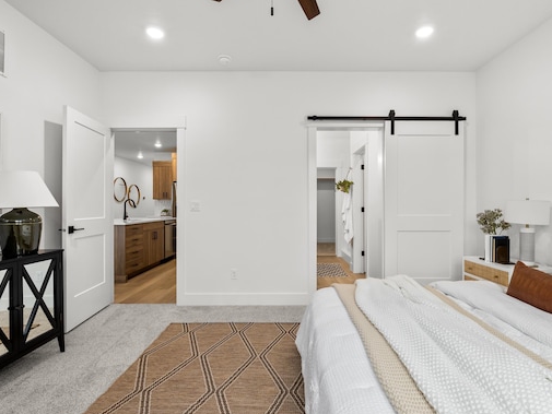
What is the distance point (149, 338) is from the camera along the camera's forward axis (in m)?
2.68

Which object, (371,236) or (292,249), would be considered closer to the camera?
(292,249)

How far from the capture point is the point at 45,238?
2.93 m

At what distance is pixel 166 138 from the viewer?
17.9 feet

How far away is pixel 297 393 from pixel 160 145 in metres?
5.31

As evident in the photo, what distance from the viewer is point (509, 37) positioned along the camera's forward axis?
2.61 m

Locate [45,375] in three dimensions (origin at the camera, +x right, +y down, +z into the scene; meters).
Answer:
(-1.54, 1.13, 2.15)

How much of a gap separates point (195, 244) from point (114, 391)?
1.75 meters

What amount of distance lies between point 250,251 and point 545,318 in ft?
8.75

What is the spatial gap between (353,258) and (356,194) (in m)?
1.08

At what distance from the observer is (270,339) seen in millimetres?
2553

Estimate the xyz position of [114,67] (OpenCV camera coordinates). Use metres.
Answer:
(-1.78, -1.56, 3.49)

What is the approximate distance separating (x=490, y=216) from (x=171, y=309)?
340cm

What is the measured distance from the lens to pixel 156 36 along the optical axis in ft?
9.34

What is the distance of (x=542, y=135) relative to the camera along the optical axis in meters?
2.39

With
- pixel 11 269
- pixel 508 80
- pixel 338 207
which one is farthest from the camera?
pixel 338 207

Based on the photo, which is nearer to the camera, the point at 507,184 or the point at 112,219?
the point at 507,184

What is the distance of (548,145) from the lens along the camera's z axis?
2337 millimetres

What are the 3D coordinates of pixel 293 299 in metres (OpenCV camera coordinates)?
(0.22, 1.07, 3.43)

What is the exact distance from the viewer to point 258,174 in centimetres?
346

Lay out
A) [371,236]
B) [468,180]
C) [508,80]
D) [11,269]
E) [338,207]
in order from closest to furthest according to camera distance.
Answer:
1. [11,269]
2. [508,80]
3. [468,180]
4. [371,236]
5. [338,207]

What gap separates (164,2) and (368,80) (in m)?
2.17

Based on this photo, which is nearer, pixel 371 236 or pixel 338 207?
pixel 371 236
